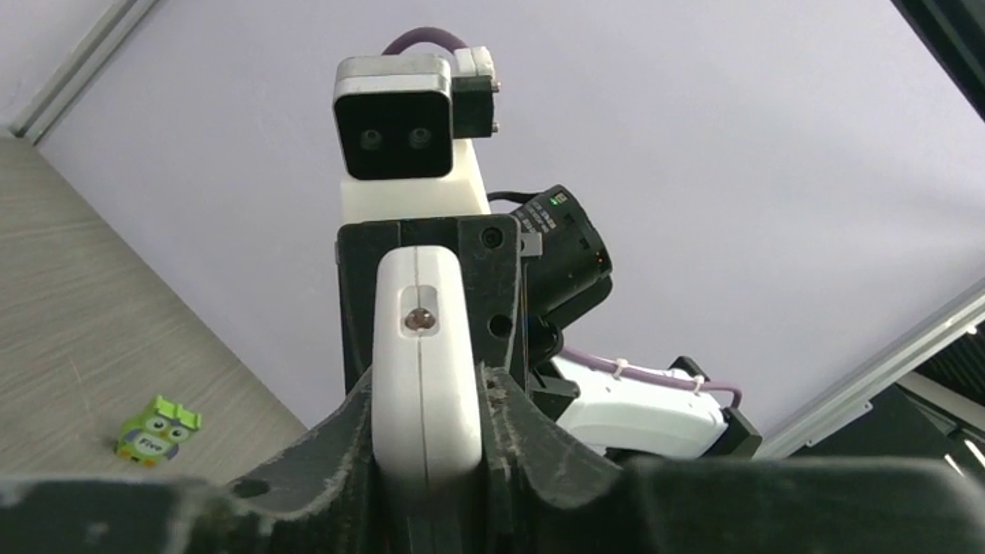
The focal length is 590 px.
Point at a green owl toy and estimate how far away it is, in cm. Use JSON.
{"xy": [154, 431], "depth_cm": 54.8}
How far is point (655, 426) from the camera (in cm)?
43.0
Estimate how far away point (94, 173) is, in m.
0.815
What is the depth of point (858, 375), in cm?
80.8
